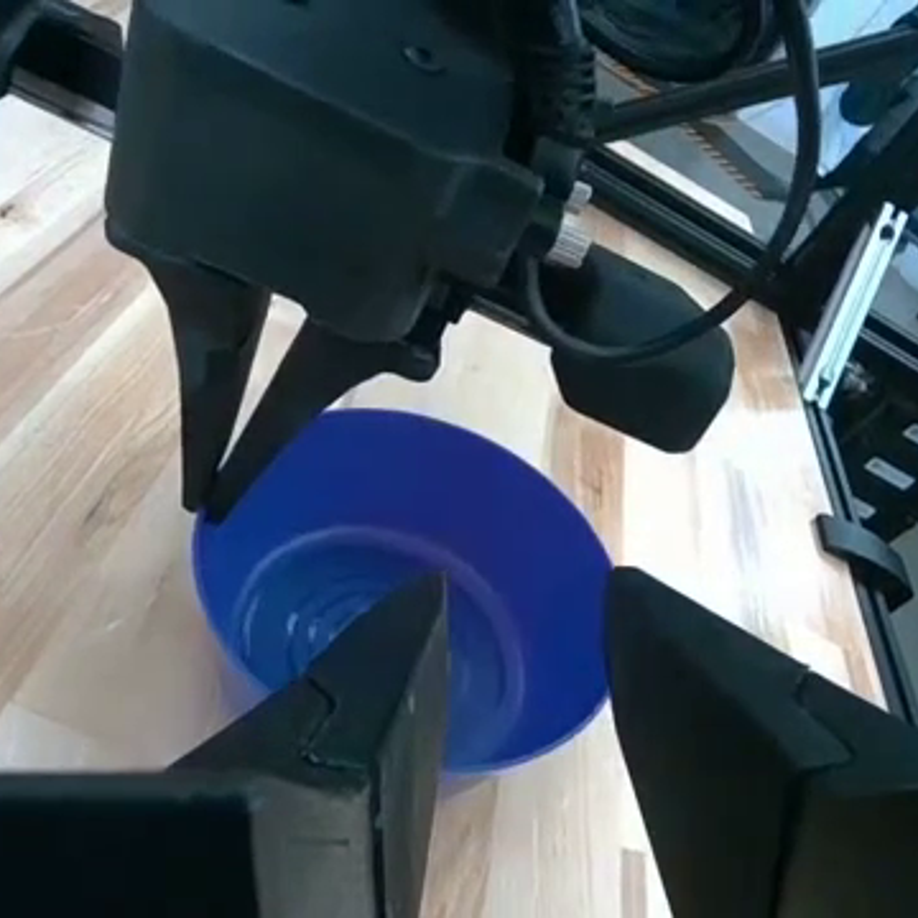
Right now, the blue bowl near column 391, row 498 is 17.2 cm from the gripper tips.
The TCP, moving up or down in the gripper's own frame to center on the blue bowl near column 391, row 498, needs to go 5.0 cm down.
